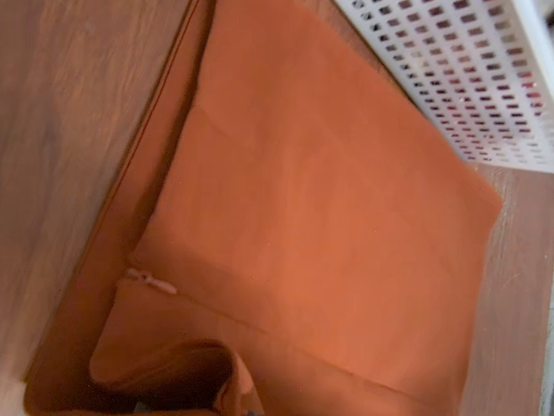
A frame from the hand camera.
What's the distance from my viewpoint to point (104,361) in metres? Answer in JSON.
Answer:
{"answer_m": 0.130}
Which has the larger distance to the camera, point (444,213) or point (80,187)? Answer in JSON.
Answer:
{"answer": "point (444,213)"}
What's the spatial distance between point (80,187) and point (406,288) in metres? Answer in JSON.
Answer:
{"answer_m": 0.263}
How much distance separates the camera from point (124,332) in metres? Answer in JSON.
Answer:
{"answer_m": 0.138}
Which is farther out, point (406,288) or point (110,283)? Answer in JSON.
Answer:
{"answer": "point (406,288)"}
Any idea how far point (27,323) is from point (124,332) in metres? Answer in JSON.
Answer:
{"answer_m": 0.036}
